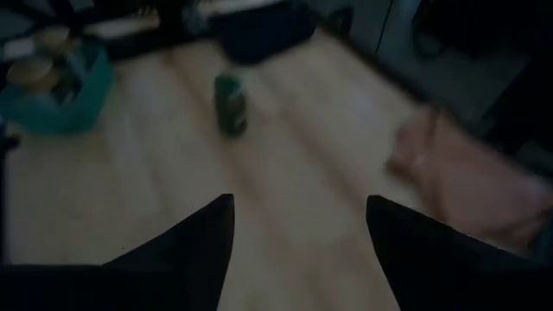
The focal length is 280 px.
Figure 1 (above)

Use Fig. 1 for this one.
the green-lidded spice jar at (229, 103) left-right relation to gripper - Left
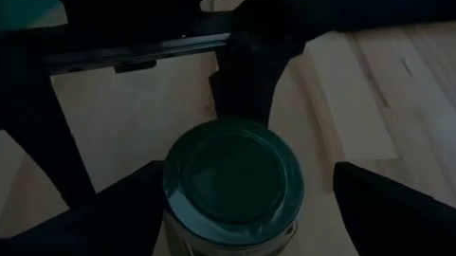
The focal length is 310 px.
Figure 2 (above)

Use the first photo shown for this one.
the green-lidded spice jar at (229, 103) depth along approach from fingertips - 0.354 m
